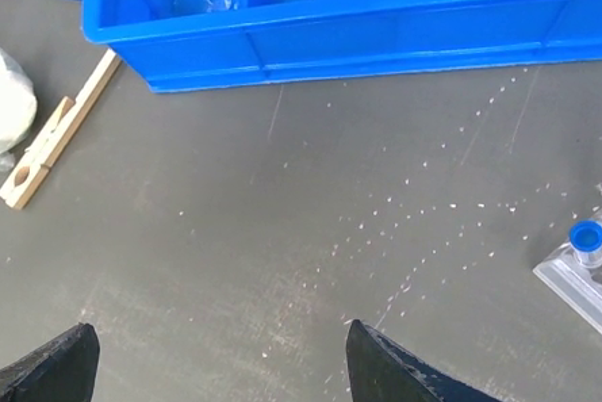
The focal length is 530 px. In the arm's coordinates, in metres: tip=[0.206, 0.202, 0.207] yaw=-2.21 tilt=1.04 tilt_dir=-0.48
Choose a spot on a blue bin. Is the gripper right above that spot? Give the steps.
Blue bin: at (390, 2)
Spot straight below the gripper: (309, 339)
Gap right in the image ≈ 0.055 m
Gap up in the image ≈ 0.161 m
Image right, in the arm's axes = (cos(yaw), sin(yaw)) = (cos(-2.21), sin(-2.21)) = (-0.597, -0.803)
Image up, in the arm's axes = (-sin(yaw), cos(yaw)) = (0.803, -0.597)
Move = gap right × image right + gap up × image up = 0.055 × (-0.597, -0.803) + 0.161 × (0.803, -0.597) = (0.096, -0.140) m
Target = tip + move = (0.206, 0.202) + (0.096, -0.140) = (0.302, 0.062) m
Length of the move = √(0.096² + (-0.140)²) = 0.170 m
Lined up (within 0.02 m)? 0.170 ≥ 0.02, so no
